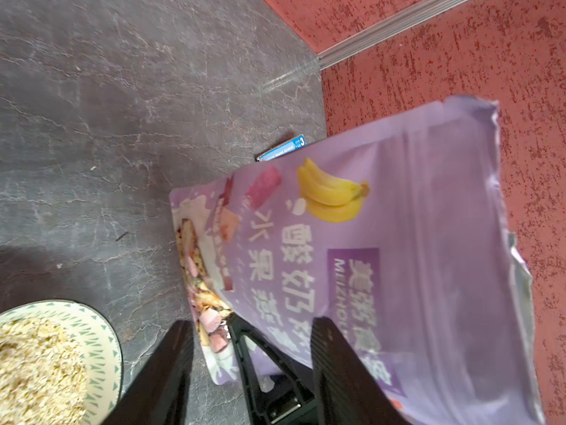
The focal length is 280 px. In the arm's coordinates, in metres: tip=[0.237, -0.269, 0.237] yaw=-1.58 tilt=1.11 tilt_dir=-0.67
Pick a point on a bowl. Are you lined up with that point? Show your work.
Bowl: at (84, 323)
Where the gripper would land, going straight down: (64, 302)
Offset right in the picture ~ 0.019 m
Offset up in the picture ~ -0.015 m
Picture right, in the arm's axes = (cos(yaw), sin(yaw)) = (cos(-1.58), sin(-1.58)) = (-0.009, -1.000)
Picture up, in the arm's axes = (-sin(yaw), cos(yaw)) = (1.000, -0.009)
Move = offset right * picture right + offset up * picture up = 0.019 * (-0.009, -1.000) + (-0.015) * (1.000, -0.009) = (-0.015, -0.019) m
Target = tip + move = (0.237, -0.269) + (-0.015, -0.019) = (0.222, -0.288) m
Length of the move = sqrt((-0.015)**2 + (-0.019)**2) = 0.024 m
Lined up (within 0.02 m)? 0.024 >= 0.02, so no
